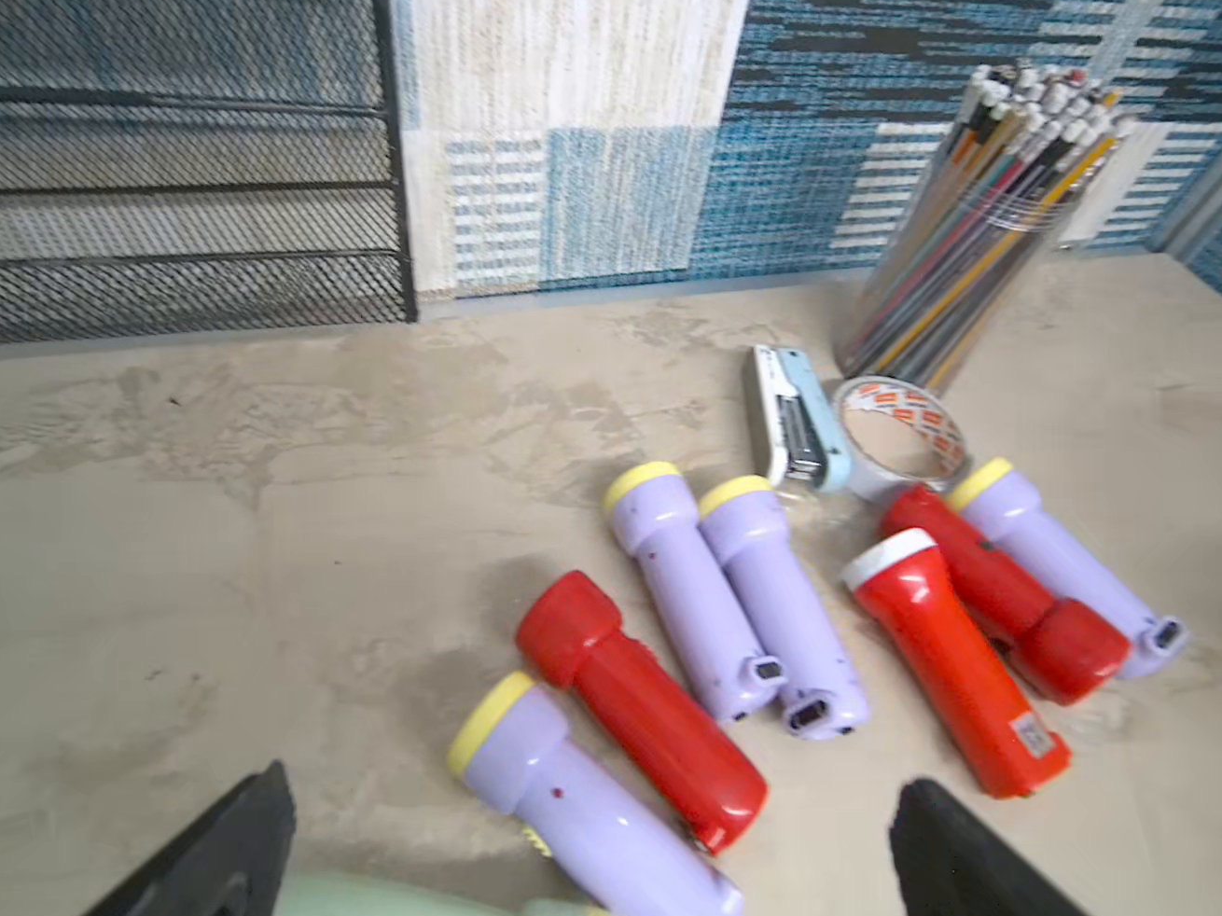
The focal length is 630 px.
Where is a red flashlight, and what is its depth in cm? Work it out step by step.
Location: (573, 640)
Edge pixels: (615, 739), (675, 683)
Span in pixels = sqrt((675 - 615)**2 + (739 - 683)**2) = 82 px
True span ~ 3.4 cm
Distance from the camera = focal length * true span / span in pixels = 630 * 3.4 / 82 = 26.1 cm
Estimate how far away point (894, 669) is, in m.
0.323
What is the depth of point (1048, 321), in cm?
52.9
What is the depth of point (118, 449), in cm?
35.0
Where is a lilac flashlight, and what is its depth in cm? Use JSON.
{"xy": [672, 904], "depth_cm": 22.5}
